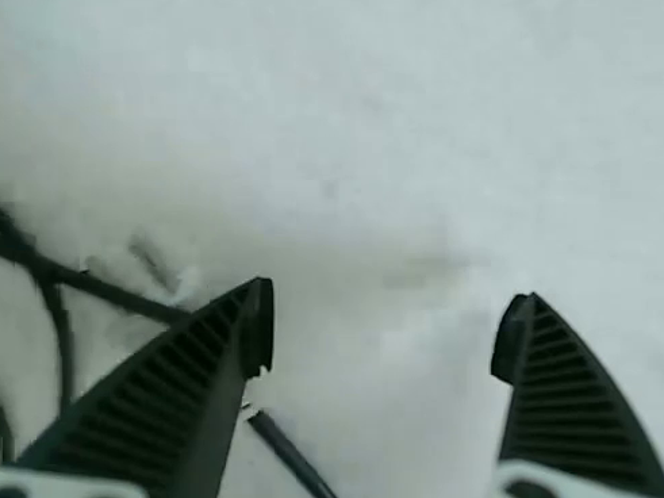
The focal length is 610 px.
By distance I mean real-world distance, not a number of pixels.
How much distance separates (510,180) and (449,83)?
25 millimetres

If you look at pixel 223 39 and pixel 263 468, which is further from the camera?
pixel 263 468

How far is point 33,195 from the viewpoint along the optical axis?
134mm

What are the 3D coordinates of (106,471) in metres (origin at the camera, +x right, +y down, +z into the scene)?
(-0.031, 0.030, 0.083)

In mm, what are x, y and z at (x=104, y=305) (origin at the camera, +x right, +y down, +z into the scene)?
(-54, 13, 145)

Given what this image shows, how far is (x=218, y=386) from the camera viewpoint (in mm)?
105

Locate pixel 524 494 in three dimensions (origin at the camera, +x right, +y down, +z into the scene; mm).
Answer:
(24, 30, 81)

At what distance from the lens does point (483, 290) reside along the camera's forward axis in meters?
0.14

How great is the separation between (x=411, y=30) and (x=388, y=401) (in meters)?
0.09

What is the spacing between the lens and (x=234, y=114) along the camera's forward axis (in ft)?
0.41

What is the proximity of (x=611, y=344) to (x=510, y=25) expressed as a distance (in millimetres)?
77

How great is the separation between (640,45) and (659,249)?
4.5 cm

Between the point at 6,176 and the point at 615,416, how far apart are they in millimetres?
126

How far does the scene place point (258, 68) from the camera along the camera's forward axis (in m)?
0.12

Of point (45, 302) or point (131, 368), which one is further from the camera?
point (45, 302)

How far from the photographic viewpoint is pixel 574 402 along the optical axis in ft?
0.33

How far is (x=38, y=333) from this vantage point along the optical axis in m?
0.15

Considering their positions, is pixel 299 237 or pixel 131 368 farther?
pixel 299 237

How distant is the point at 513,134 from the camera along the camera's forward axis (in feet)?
0.42

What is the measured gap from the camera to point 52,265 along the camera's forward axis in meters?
0.14
